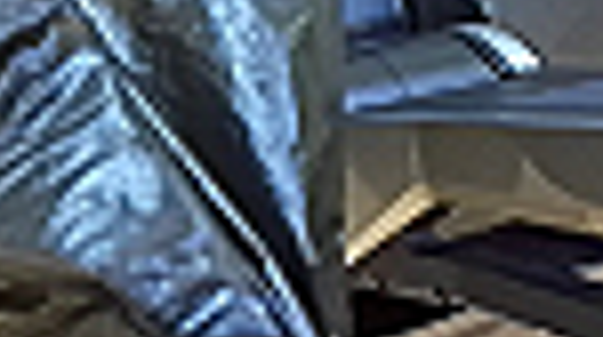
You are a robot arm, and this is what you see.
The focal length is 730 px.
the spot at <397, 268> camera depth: 11.8in
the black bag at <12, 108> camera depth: 4.9in
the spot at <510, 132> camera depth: 9.2in
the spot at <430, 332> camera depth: 18.3in
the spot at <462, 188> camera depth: 10.1in
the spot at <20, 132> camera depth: 4.9in
